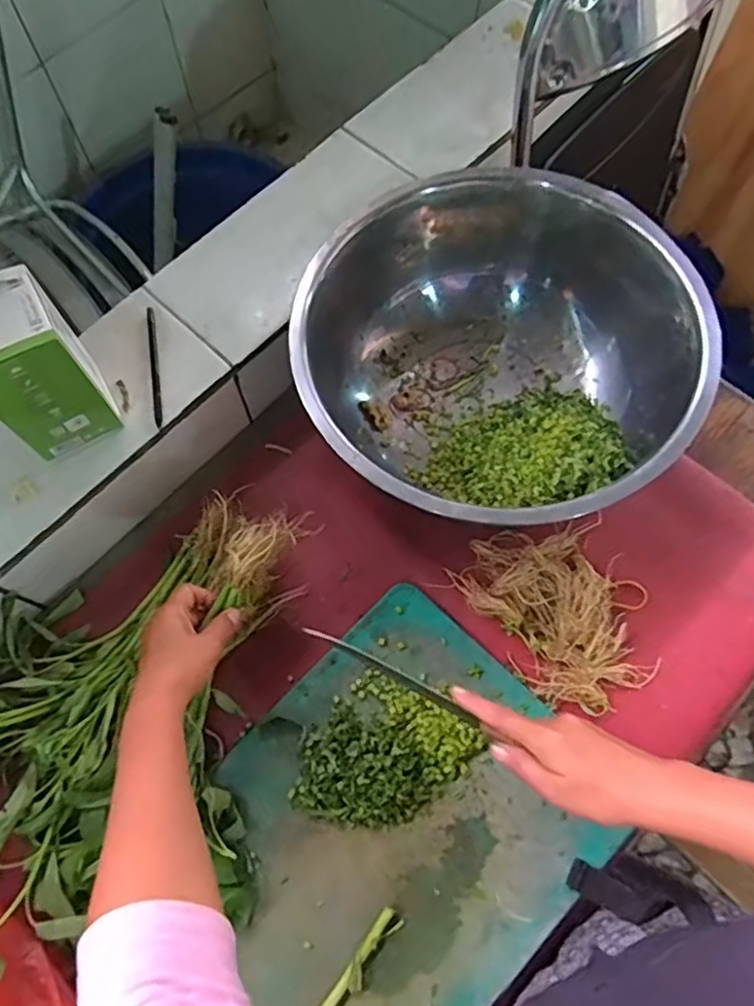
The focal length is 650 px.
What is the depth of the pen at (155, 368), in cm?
64.0
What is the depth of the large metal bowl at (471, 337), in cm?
64.6
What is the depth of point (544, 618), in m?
0.62
